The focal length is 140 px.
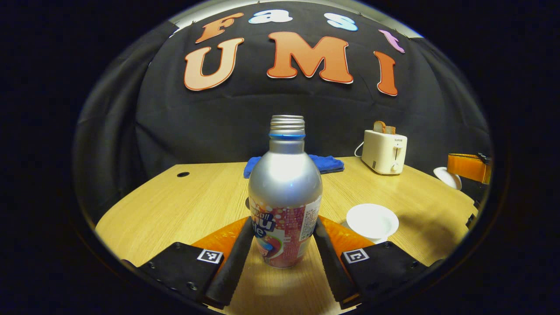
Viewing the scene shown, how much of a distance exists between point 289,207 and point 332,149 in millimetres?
569

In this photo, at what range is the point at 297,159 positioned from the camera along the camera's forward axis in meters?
0.097

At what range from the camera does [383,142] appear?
15.42 inches

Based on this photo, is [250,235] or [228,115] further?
[228,115]

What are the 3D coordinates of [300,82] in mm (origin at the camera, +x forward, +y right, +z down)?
(448, 78, -332)

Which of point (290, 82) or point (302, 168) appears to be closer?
point (302, 168)

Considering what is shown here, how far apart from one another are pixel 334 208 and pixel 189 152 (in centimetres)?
59.5

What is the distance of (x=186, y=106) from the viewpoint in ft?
1.451

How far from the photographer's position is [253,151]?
56.9 cm

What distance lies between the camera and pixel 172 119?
0.450 metres

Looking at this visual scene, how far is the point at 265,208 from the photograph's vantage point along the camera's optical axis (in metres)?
0.094

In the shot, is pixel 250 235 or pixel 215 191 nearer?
pixel 250 235

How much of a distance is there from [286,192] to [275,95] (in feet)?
1.568

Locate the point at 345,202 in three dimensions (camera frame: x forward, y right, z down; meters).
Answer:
(0.282, 0.151, 0.112)

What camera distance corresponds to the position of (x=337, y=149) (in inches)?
23.79

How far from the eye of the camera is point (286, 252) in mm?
107

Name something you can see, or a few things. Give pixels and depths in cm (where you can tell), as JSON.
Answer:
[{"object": "counter", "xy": [175, 205], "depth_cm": 24.9}, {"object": "open teacup", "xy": [372, 220]}, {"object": "water bottle", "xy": [285, 192]}]

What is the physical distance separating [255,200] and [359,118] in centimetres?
64.4
